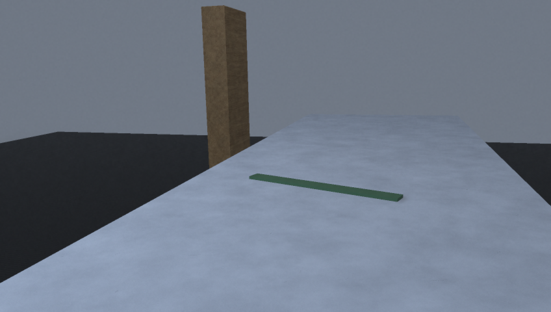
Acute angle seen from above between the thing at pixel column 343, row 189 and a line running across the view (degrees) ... 34
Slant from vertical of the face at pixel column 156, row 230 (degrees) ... 90
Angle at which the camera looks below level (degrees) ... 11
